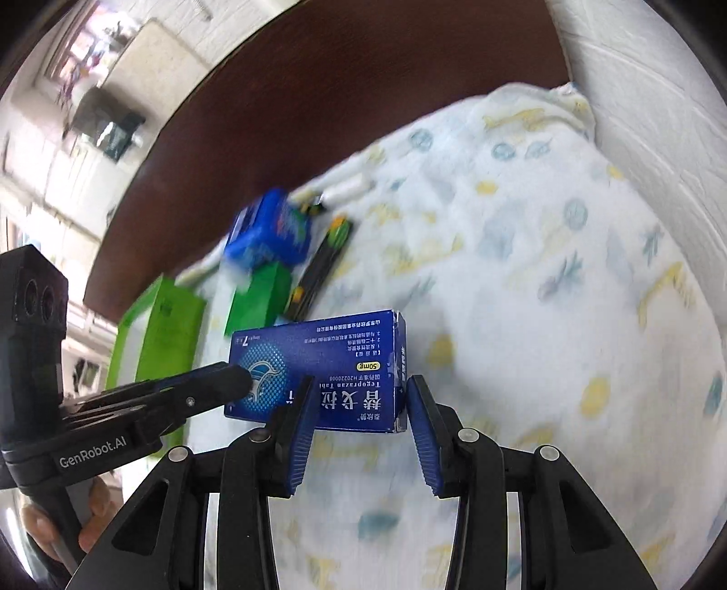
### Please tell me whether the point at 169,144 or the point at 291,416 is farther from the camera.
point at 169,144

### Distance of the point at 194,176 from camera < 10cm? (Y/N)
N.

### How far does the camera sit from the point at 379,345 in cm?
11.7

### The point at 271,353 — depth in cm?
13.9

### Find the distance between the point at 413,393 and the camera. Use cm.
10.5

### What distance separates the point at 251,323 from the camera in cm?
20.8

